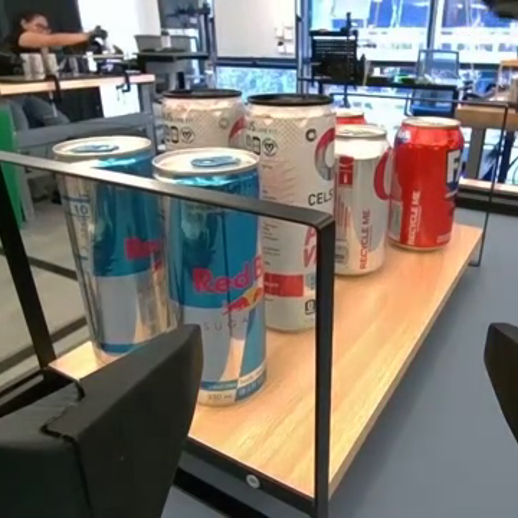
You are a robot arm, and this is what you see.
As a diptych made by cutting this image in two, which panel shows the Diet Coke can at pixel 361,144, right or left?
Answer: right
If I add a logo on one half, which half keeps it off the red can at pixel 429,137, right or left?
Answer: left
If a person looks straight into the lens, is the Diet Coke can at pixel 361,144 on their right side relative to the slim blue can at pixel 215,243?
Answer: no
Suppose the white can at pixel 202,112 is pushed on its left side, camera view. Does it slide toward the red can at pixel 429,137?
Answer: yes
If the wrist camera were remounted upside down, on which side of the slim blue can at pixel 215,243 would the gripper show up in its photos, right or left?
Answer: left
